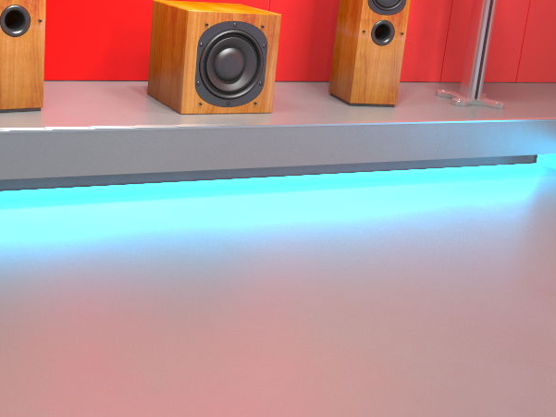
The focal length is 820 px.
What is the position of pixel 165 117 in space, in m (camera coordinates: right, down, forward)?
(-0.38, -0.31, 2.75)

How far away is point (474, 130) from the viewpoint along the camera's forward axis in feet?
10.6

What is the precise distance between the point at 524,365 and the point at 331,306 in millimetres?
460

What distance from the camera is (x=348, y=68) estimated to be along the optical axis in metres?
3.28

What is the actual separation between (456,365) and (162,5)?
1715 millimetres

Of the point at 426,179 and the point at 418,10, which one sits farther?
the point at 418,10

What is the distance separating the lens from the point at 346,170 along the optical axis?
3262mm

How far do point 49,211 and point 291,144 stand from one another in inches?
34.2

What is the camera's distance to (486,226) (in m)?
2.80

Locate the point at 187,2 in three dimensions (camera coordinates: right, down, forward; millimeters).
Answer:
(-338, -771, 3011)

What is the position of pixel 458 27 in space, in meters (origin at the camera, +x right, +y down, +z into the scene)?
(0.89, -0.89, 4.05)

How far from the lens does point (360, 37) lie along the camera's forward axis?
3186 mm

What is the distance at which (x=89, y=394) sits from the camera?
156 centimetres

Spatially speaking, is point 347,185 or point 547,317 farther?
point 347,185

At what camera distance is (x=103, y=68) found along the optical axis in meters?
3.26

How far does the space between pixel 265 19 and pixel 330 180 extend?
669 mm

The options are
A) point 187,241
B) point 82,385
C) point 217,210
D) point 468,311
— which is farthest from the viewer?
point 217,210

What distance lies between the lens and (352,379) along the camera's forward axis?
173cm

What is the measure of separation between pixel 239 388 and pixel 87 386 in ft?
0.97

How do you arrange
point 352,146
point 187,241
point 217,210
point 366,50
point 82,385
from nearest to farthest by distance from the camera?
point 82,385 → point 187,241 → point 217,210 → point 352,146 → point 366,50

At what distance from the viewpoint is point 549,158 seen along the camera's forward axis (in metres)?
3.67

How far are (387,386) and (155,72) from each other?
5.54 ft

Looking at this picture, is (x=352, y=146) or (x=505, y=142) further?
(x=505, y=142)
